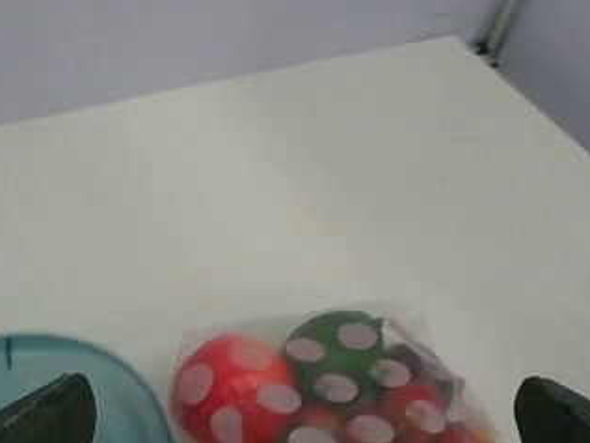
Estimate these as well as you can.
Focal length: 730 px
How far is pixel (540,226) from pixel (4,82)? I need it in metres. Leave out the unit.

0.531

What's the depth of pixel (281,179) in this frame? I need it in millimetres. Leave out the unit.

711

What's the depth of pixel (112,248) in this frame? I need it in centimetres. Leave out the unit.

60.8

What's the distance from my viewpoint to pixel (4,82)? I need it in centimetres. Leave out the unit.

65.7

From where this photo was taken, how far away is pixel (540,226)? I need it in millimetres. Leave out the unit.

747

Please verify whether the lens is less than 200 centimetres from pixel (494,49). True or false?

true

